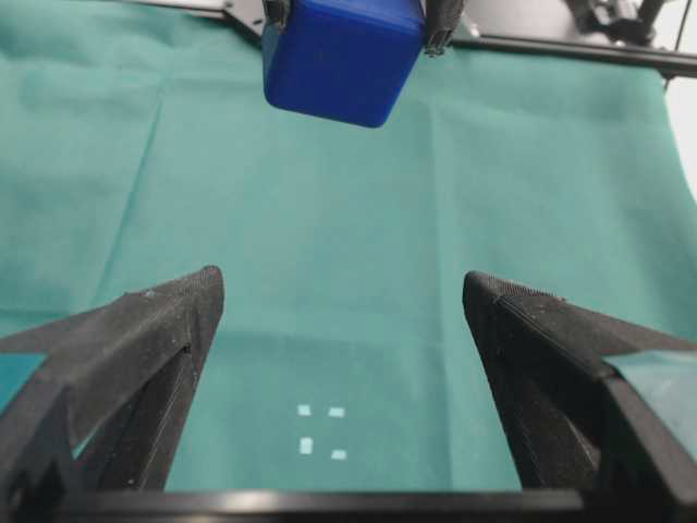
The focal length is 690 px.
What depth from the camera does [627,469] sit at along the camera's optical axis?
0.092 metres

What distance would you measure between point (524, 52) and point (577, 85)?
0.204 feet

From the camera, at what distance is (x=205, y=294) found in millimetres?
147

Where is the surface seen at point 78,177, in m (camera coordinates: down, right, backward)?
(-0.062, -0.198, -0.533)

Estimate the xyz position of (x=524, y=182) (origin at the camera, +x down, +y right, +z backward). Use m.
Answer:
(-0.062, 0.156, -0.574)

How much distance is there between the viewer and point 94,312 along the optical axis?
122 mm

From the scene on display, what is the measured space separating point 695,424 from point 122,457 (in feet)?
0.308

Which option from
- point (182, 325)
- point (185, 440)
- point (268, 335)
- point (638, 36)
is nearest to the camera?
point (182, 325)

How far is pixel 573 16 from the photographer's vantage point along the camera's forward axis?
28.99 inches

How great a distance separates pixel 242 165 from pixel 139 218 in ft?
0.307

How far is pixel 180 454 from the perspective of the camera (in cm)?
40.7

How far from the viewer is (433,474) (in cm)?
41.3

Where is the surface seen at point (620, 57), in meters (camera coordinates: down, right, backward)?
(-0.198, 0.281, -0.683)

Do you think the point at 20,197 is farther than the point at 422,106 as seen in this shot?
No

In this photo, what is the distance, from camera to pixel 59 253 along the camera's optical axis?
0.488 meters

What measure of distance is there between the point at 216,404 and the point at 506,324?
0.321 meters

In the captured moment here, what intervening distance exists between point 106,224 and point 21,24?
25.6 centimetres

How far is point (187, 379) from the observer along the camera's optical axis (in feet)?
0.465

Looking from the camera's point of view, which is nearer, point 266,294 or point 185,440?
point 185,440

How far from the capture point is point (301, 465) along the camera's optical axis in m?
0.409

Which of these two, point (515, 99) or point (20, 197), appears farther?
point (515, 99)

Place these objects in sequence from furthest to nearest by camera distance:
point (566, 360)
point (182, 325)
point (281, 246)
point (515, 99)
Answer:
point (515, 99), point (281, 246), point (182, 325), point (566, 360)

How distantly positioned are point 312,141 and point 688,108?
14.44 inches
